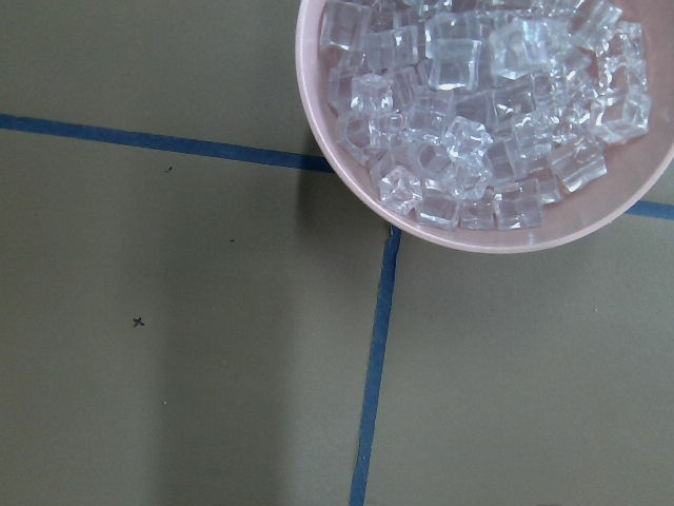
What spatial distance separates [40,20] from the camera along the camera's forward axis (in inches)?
13.23

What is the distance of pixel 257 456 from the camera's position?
0.341 metres

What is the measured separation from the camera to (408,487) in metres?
0.341

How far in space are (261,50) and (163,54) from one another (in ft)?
0.222

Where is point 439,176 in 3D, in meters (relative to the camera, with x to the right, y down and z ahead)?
(0.058, -0.043, 0.278)

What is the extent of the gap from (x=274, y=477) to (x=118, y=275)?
178mm

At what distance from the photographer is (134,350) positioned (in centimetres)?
34.0

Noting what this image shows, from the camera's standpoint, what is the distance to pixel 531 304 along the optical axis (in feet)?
1.112

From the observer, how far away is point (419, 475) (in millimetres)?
341

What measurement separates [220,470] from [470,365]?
189 millimetres

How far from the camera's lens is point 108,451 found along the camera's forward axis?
0.341 m

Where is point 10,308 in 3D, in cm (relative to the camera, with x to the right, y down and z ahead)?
(-22.9, 4.0, 33.9)

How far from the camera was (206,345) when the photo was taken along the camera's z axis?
13.37 inches

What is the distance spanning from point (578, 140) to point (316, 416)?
0.242 meters

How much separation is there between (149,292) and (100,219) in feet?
0.199

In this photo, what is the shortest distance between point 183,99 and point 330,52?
0.118 m

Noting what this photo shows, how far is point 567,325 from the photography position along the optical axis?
339 millimetres

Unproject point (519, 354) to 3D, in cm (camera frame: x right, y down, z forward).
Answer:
(12.6, 7.2, 33.9)
